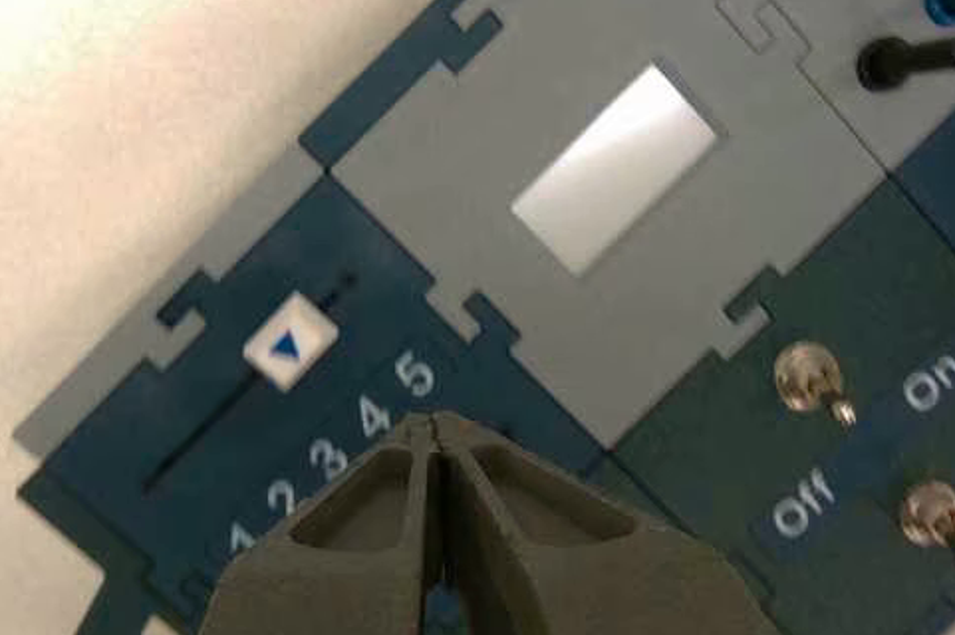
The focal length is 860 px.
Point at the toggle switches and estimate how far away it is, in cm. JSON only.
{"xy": [809, 385], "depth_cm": 21.9}
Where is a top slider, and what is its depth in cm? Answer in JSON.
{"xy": [288, 346], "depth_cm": 20.4}
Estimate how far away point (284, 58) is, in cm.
28.3
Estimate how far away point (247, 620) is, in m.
0.075
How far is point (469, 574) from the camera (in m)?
0.118
